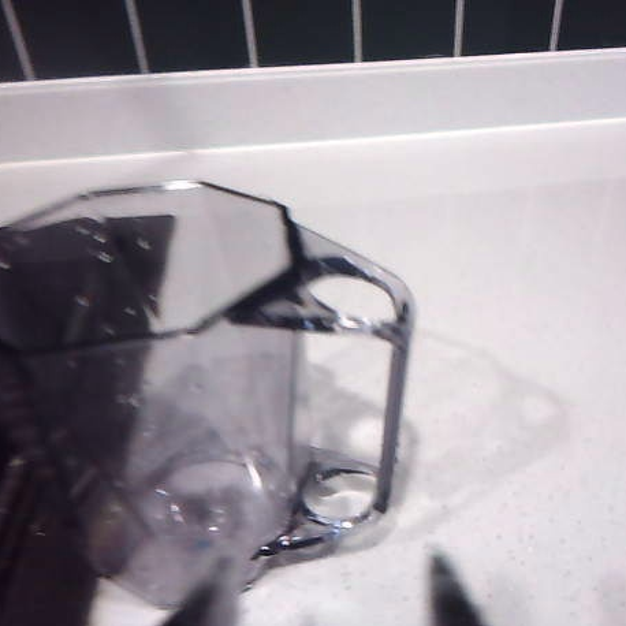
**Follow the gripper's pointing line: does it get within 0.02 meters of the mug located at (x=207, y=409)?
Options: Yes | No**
No

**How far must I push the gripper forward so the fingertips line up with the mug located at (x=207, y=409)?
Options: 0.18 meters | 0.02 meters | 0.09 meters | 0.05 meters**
0.05 meters

